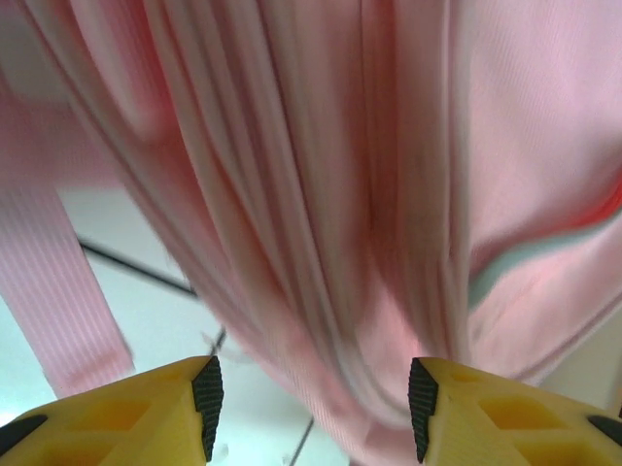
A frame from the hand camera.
From the viewpoint of this shot, is pixel (135, 281) under 30 cm away? Reply YES or NO.
Answer:
YES
Pixel (60, 195) or pixel (30, 439), which one's closer?
Answer:
pixel (30, 439)
Between pixel (289, 451) and pixel (59, 430), which is further from where the shot was taken?
Answer:
pixel (289, 451)
How far does the camera sit from pixel (261, 443), in centimeters? Just the number.
Answer:
21.5
Depth of pixel (106, 189) from the viewer, in centimeters? Just the number.
Answer:
13.3
How far are pixel (60, 195) and pixel (59, 430) from each other, in centimeters? Just the number.
Answer:
8.8
